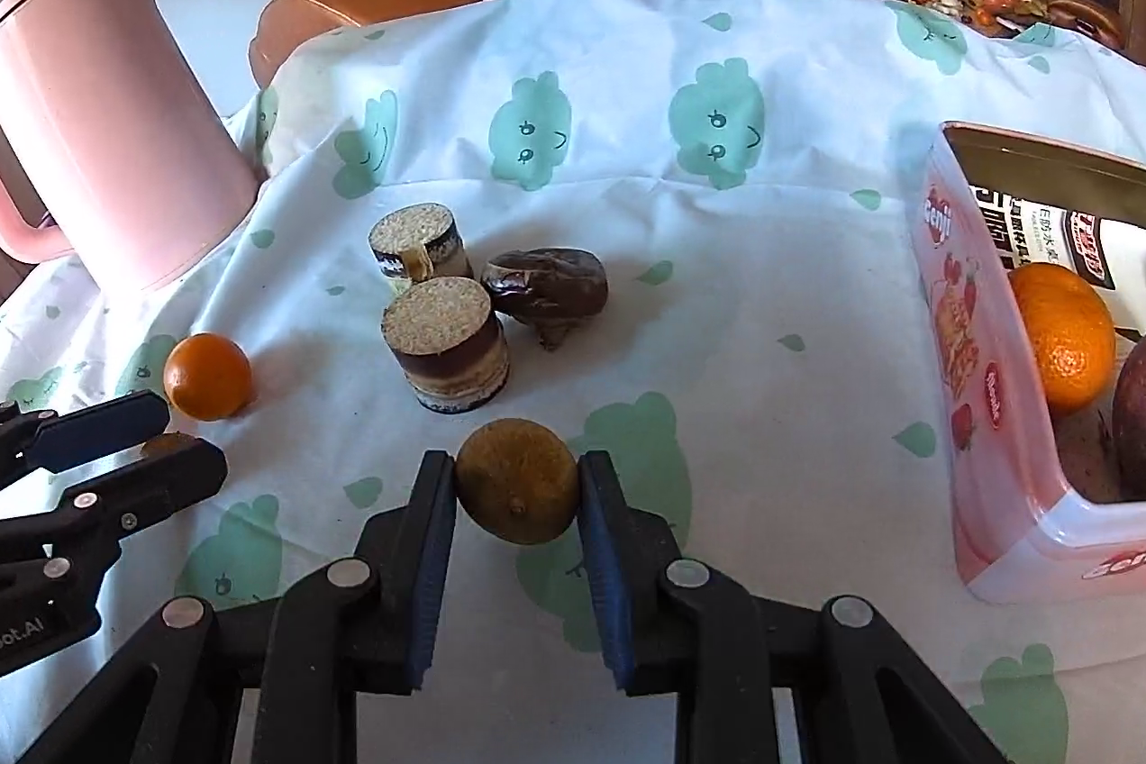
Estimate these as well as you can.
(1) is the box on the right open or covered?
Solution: It's open, with fruit visible inside.
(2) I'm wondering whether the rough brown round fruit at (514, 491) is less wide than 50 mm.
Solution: Yep.
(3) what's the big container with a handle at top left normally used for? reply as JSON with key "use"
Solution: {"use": "holding and pouring liquids"}
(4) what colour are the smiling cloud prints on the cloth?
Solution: light green
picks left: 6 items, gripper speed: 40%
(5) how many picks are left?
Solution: 6 items
